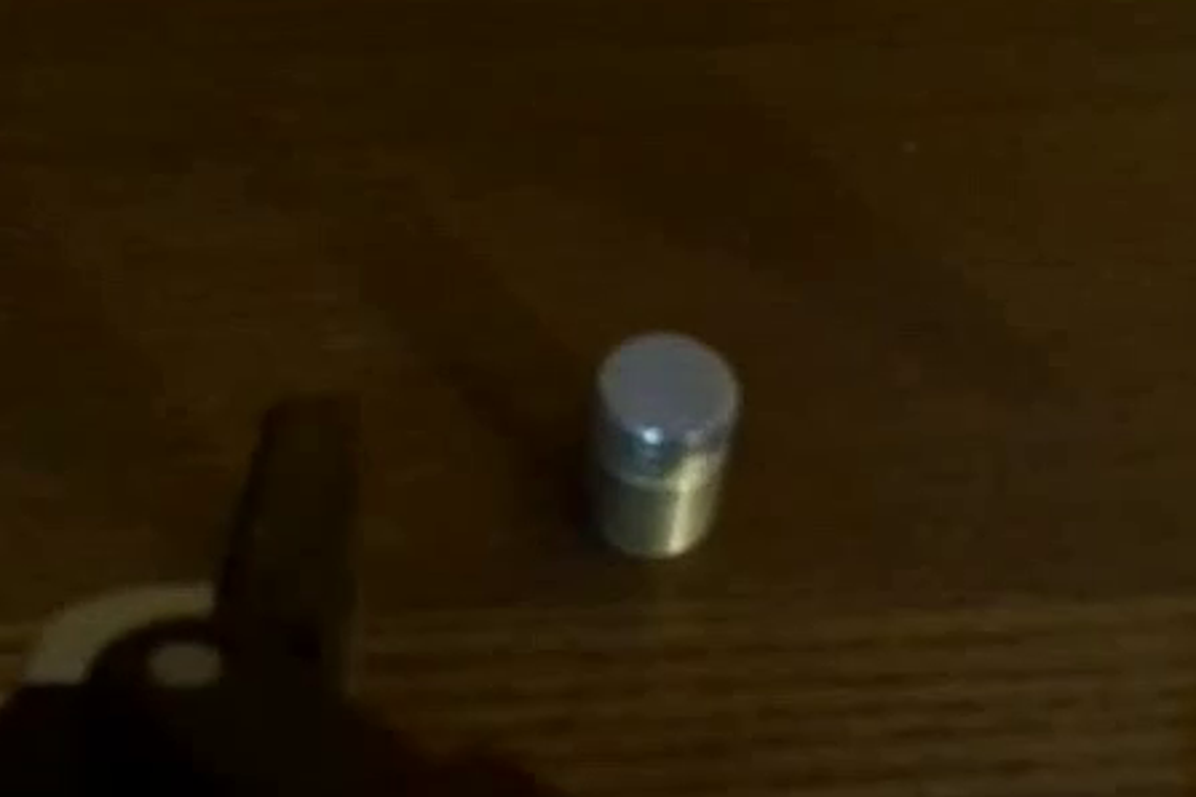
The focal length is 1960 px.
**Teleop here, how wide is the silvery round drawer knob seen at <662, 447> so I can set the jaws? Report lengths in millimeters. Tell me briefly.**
Roughly 12 millimetres.

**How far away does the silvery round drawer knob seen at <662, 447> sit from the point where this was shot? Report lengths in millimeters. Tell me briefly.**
Estimated at 162 millimetres.

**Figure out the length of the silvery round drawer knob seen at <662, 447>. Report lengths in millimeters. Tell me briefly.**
Approximately 20 millimetres.

